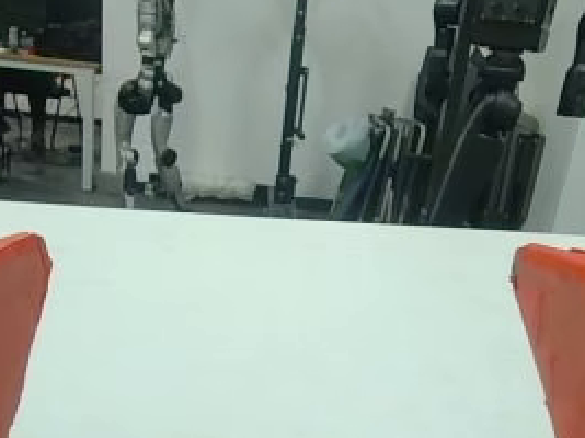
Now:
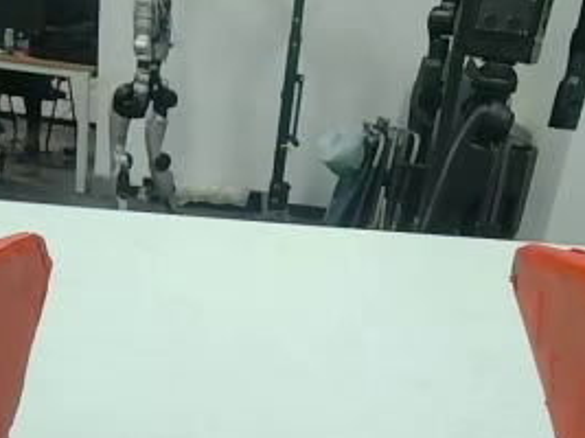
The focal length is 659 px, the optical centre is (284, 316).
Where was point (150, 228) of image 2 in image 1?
[154, 225]
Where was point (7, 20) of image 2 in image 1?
[11, 19]
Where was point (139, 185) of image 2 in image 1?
[145, 181]
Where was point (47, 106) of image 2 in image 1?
[51, 103]
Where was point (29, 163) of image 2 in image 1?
[35, 161]
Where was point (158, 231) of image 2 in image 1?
[163, 227]
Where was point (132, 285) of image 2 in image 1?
[148, 287]
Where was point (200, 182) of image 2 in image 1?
[206, 177]
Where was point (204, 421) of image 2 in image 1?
[227, 423]
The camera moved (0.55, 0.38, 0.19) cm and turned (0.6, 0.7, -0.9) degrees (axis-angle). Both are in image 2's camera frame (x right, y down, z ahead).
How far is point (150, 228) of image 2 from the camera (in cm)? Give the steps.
Match in image 1: (154, 225)
Lens distortion: small
Corrected for the turn = (154, 225) rotated by (-0.6, -0.7, 0.9) degrees = (147, 230)
Disparity in x = 147 - 150 = -3 px, too small to triangulate
Depth by eye: about 58.4 cm
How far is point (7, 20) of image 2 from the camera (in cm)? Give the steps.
Match in image 1: (11, 19)
Lens distortion: small
Corrected for the turn = (11, 19) rotated by (-0.6, -0.7, 0.9) degrees = (7, 21)
Disparity in y = 21 - 20 = 1 px, too small to triangulate
Depth by eye: about 346.2 cm
